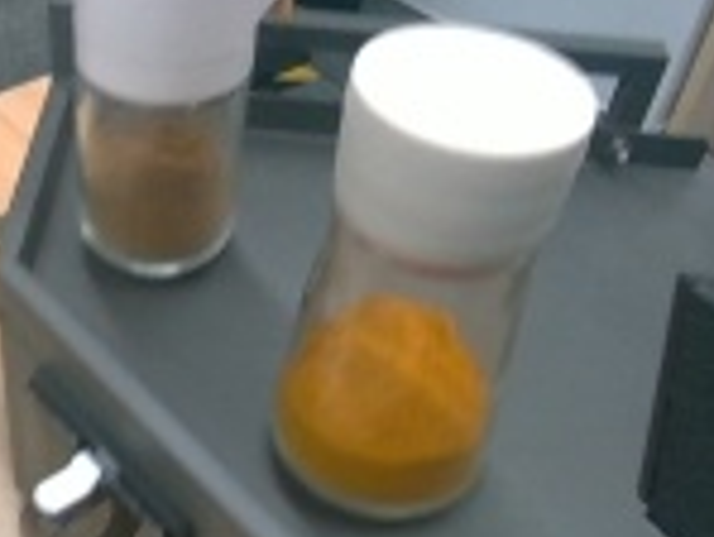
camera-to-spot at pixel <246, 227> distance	412 mm.
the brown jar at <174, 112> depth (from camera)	333 mm.
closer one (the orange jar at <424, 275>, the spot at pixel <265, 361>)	The orange jar at <424, 275>.
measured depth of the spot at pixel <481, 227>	247 mm.
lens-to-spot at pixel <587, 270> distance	423 mm.
